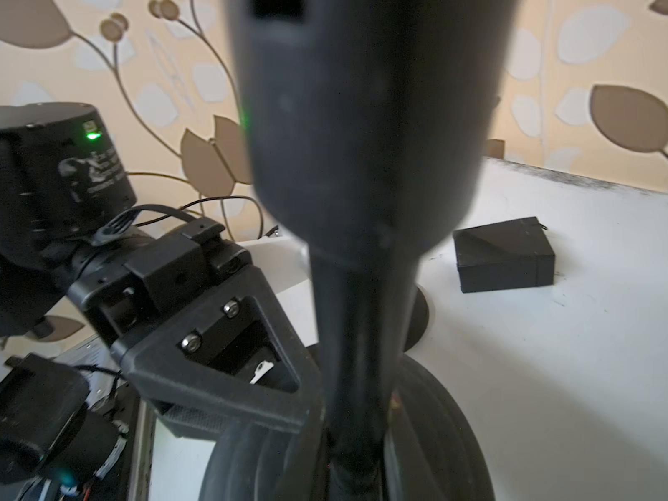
what depth is point x=91, y=444 at
No need to be exact. Say it as you would aloud.
Answer:
fourteen inches
Is it the case that point x=45, y=454 is closer to the camera than point x=623, y=183?
Answer:
yes
Compute the depth difference, point x=210, y=178 minus point x=123, y=332. No need to be exact. Say it as you would aloud.
Answer:
eighteen inches
Which is further into the scene, point x=490, y=228 or point x=99, y=148?
Answer:
point x=490, y=228
